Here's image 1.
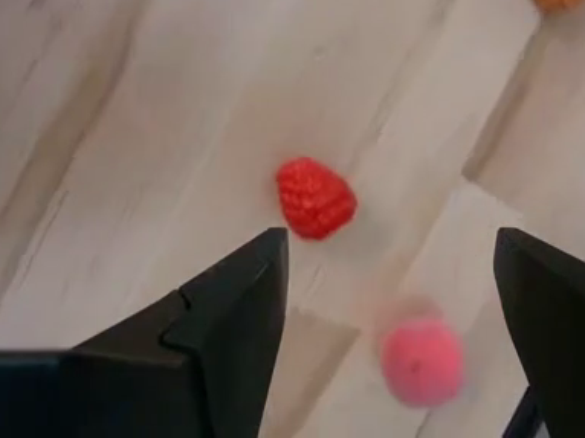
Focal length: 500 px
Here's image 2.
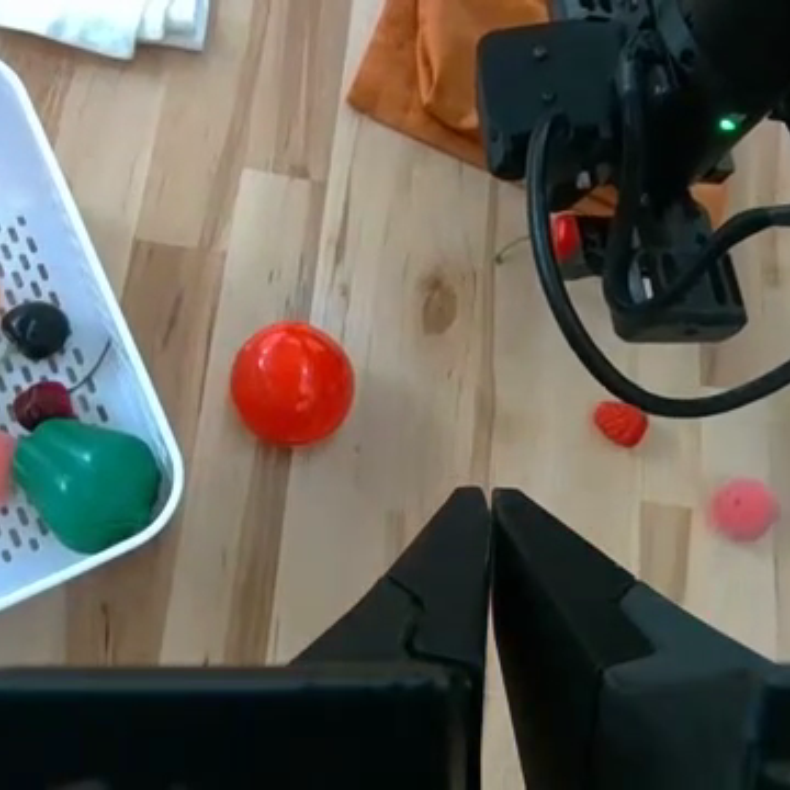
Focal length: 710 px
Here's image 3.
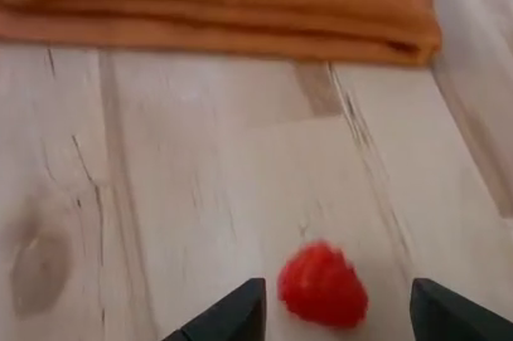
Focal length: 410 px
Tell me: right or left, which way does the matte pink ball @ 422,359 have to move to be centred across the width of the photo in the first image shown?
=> Left.
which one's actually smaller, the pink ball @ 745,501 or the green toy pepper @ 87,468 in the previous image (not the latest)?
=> The pink ball.
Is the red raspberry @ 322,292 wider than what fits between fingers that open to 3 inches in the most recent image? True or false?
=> False.
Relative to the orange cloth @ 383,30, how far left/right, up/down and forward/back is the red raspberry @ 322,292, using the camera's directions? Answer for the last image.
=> Left by 1.1 inches / down by 4.0 inches / back by 1.9 inches.
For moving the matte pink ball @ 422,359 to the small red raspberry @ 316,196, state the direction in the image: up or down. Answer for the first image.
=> Up.
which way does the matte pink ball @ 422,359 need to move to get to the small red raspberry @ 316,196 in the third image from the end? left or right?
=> Left.
